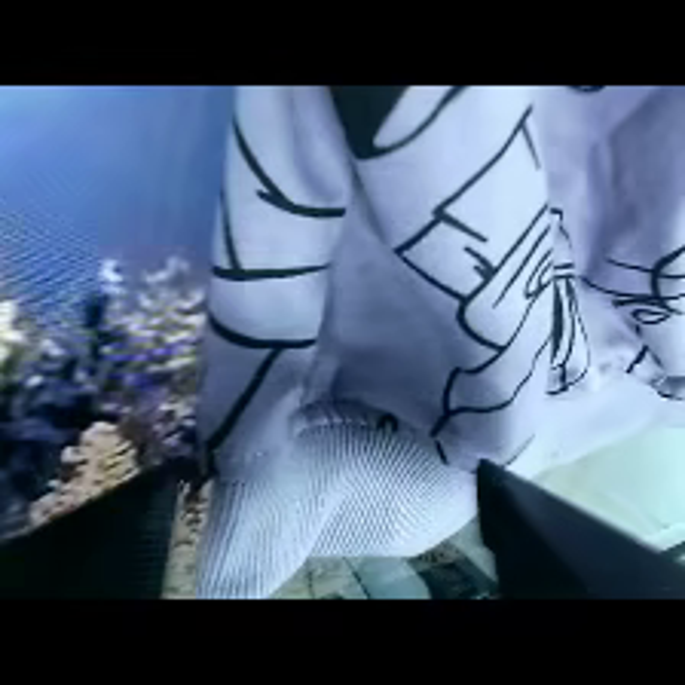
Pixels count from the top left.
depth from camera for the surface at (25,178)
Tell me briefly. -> Looking through the camera, the surface at (25,178) is about 12.3 cm away.
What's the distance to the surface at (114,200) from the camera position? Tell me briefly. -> The distance from the camera to the surface at (114,200) is 13.5 cm.
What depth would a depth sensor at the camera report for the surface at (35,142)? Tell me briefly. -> The z-distance from the camera to the surface at (35,142) is 12.2 cm.
